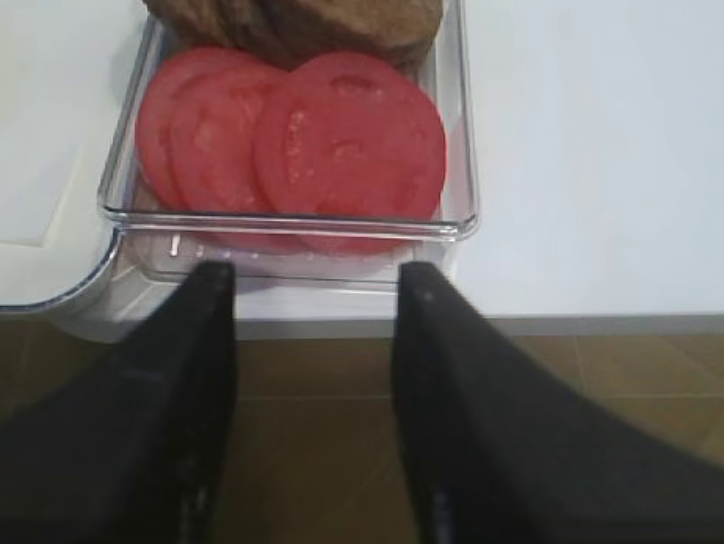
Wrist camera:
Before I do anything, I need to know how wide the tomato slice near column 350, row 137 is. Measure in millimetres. About 78mm
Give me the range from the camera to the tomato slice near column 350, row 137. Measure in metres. About 0.302m
